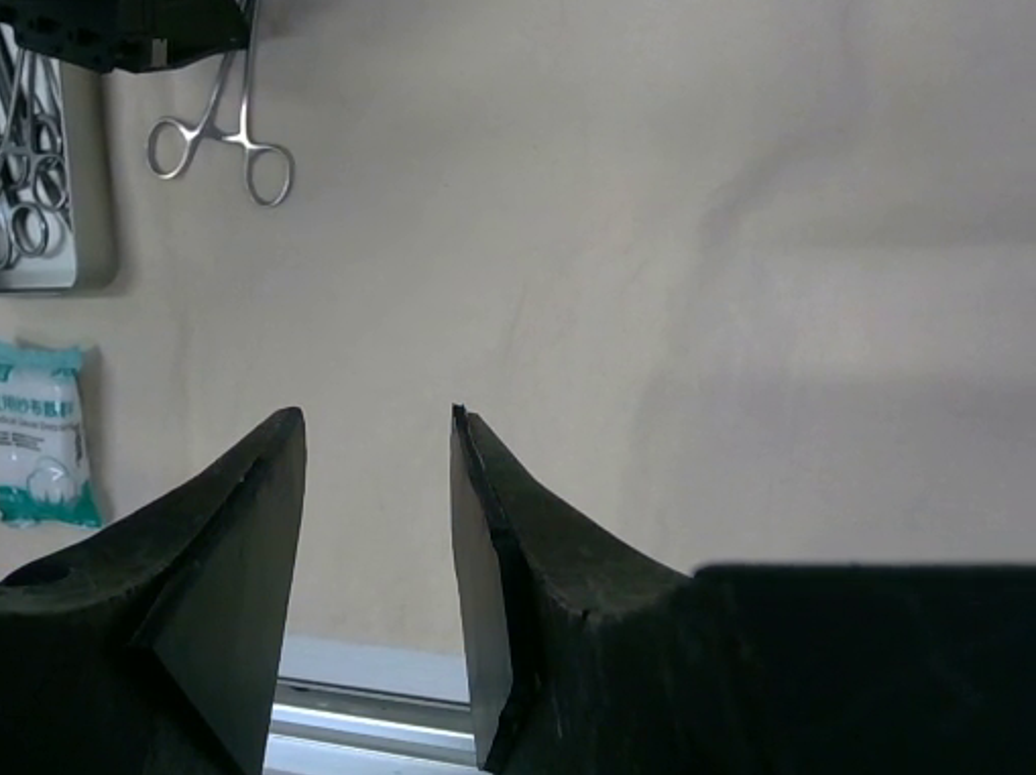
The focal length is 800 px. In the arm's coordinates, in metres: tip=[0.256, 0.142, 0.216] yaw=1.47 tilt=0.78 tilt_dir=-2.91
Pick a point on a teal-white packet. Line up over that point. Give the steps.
Teal-white packet: pixel (31, 395)
Where the gripper would land: (543, 307)
Offset right in the picture: about -0.251 m
Offset up in the picture: about -0.051 m
Picture right, in the arm's axes = (cos(yaw), sin(yaw)) = (cos(1.47), sin(1.47)) = (0.101, 0.995)
Picture up, in the arm's axes = (-sin(yaw), cos(yaw)) = (-0.995, 0.101)
Move = offset right * picture right + offset up * picture up = -0.251 * (0.101, 0.995) + (-0.051) * (-0.995, 0.101) = (0.025, -0.255) m
Goal = tip + move = (0.256, 0.142) + (0.025, -0.255) = (0.281, -0.113) m
Length of the move = sqrt(0.025^2 + (-0.255)^2) = 0.256 m
Lined up before the move (within 0.02 m)? 0.256 >= 0.02, so no
